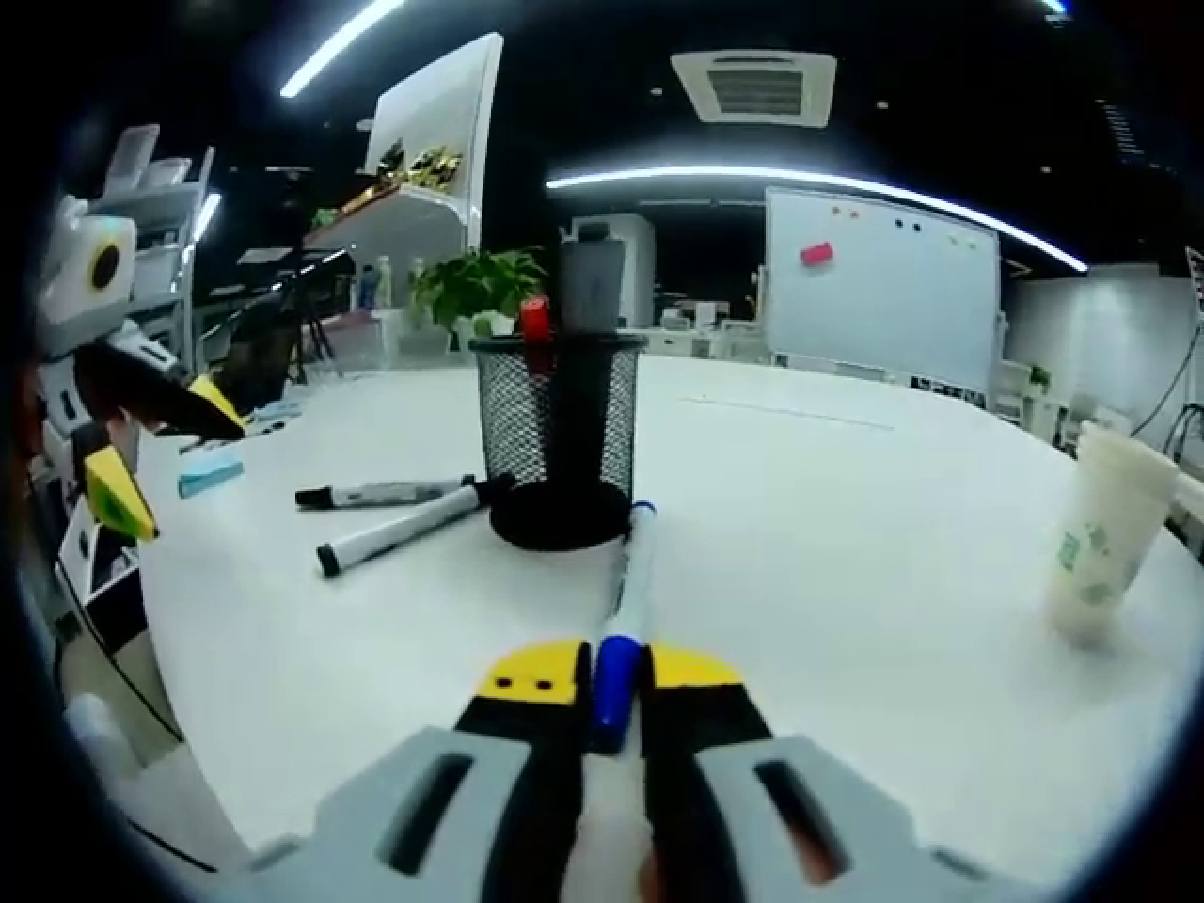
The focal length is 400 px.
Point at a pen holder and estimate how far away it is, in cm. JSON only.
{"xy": [557, 396], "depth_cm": 15.9}
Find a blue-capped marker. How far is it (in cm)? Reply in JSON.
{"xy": [621, 649], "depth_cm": 10.8}
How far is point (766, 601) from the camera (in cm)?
14.8
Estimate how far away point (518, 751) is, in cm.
5.2
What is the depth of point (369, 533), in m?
0.164
